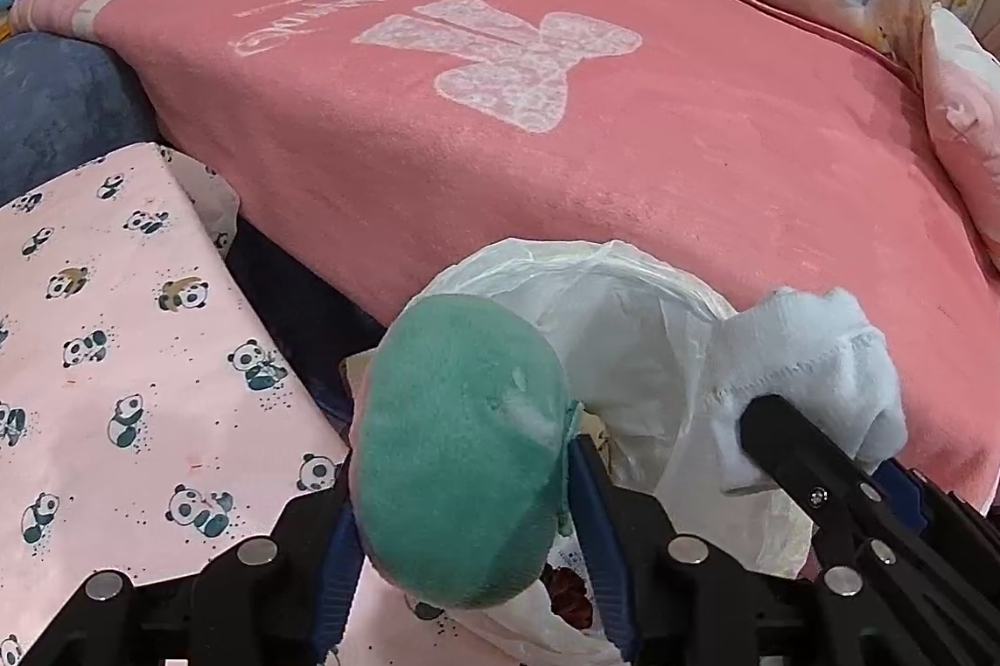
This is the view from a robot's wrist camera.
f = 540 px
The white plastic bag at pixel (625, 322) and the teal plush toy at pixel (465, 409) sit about 301 millimeters from each other.
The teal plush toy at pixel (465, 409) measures 41 millimeters across.
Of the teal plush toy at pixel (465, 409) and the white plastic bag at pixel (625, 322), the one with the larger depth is the white plastic bag.
